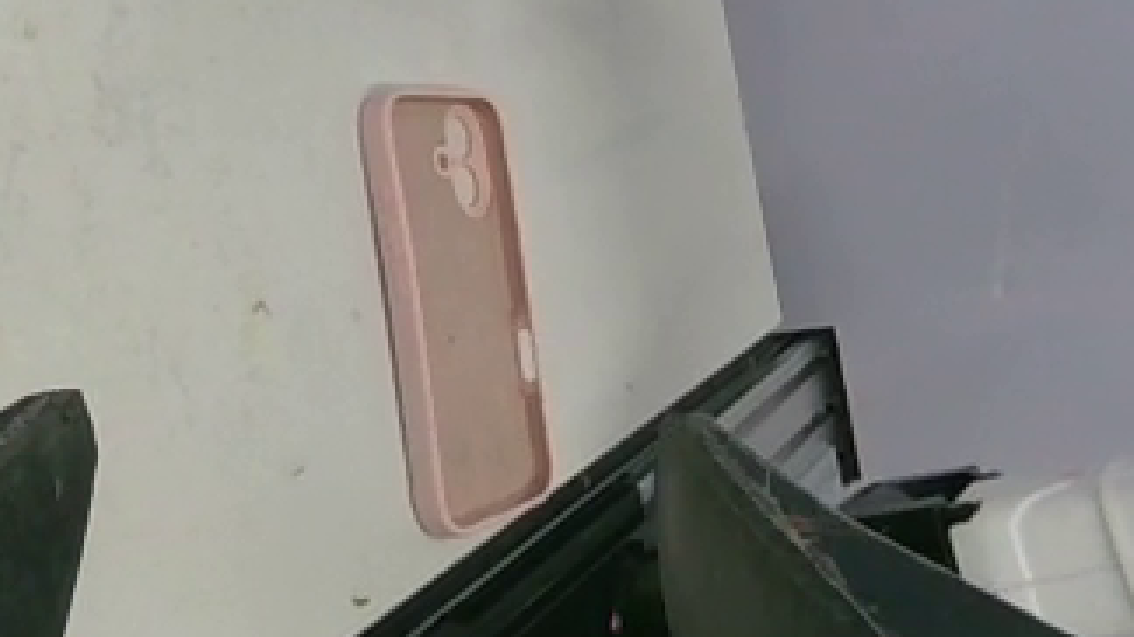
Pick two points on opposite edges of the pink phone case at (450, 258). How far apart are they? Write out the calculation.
Physical size ≈ 15.2 cm
Opposite edges: (427, 92), (489, 525)
Size in the image = √((489 - 427)² + (525 - 92)²) = 437 px
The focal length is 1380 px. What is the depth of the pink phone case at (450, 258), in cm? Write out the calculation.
Depth = focal length × physical size / size in the image = 1380 × 15.2 / 437 = 48.0 cm
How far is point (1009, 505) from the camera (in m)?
0.444
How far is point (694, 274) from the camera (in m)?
0.664
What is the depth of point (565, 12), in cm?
58.3
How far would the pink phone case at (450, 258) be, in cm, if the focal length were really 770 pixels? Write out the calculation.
Depth = focal length × physical size / size in the image = 770 × 15.2 / 437 = 26.8 cm
